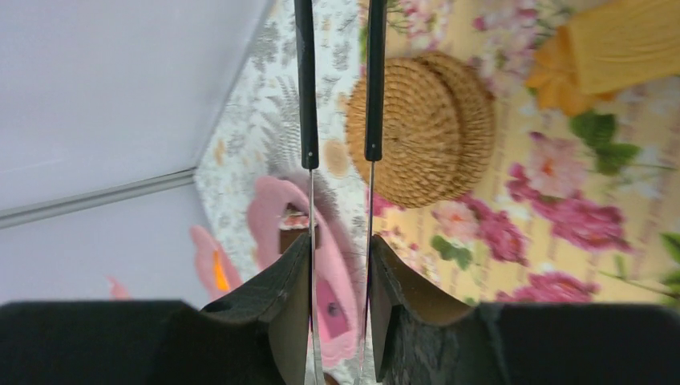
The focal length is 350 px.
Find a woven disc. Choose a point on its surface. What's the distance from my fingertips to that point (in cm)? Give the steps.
Where the fingertips would meet: pixel (341, 239), depth ~ 14.9 cm
Woven disc: pixel (473, 102), depth ~ 20.5 cm
Ahead = object depth - fingertip depth = 20.5 - 14.9 = 5.6 cm
Right of the fingertips ~ 7.8 cm
Down from the fingertips ~ -7.4 cm
Straight-line distance = sqrt(ahead**2 + right**2 + down**2) = sqrt(5.6**2 + 7.8**2 + (-7.4)**2) = 12.1 cm
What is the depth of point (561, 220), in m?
0.189
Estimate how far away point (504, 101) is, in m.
0.195
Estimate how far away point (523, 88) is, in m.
0.186
